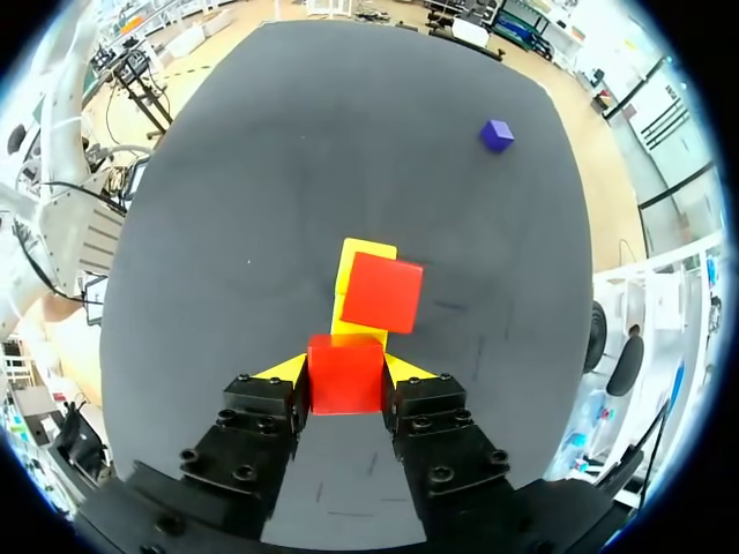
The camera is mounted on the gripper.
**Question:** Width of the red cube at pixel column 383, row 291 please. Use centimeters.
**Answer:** It's about 3.0cm across.

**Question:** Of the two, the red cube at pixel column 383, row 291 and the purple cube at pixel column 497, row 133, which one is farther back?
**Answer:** The purple cube is more distant.

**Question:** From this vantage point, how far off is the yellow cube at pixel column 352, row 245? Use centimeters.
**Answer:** 13.4cm or so.

